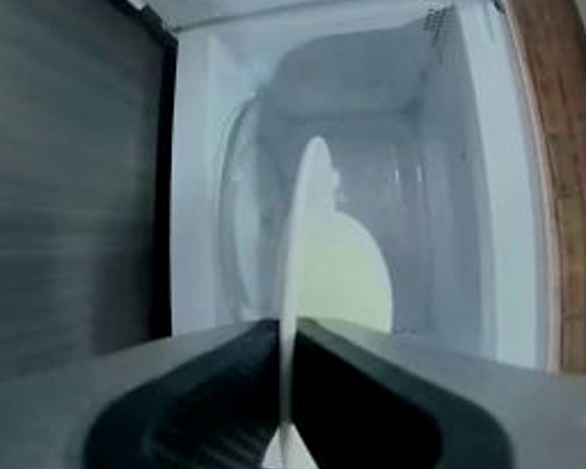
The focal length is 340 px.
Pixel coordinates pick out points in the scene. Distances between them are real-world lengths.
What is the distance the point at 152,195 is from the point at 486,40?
0.251 m

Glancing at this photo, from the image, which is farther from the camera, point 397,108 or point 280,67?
point 397,108

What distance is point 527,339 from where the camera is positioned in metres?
0.183

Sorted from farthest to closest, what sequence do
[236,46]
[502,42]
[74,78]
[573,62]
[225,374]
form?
[573,62], [236,46], [502,42], [74,78], [225,374]

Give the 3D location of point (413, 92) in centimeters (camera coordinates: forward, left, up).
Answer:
(36.8, -14.3, 16.2)

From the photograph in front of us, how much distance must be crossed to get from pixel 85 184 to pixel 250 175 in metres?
0.146

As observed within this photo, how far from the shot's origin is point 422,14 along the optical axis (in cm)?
19.6

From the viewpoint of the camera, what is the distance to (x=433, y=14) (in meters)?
0.195

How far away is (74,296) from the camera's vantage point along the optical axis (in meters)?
0.170

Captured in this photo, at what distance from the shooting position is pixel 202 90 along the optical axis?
0.223 m

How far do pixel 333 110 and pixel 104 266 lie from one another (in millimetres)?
348

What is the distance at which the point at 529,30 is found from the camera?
0.587 meters

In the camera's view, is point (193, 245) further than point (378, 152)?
No

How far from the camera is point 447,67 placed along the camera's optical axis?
0.233m

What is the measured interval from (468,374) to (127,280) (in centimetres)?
19.8

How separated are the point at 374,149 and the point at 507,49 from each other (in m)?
0.276

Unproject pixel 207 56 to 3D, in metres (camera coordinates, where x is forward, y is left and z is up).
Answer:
(0.220, 0.063, 0.126)

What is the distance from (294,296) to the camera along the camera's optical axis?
0.355ft

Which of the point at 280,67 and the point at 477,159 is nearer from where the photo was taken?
the point at 477,159

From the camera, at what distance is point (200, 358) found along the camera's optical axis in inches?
3.41

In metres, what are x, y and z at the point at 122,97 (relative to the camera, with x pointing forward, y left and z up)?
(0.196, 0.111, 0.085)

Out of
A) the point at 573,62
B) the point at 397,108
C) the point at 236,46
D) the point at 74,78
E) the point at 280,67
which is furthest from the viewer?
the point at 573,62

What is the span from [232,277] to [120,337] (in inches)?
3.50
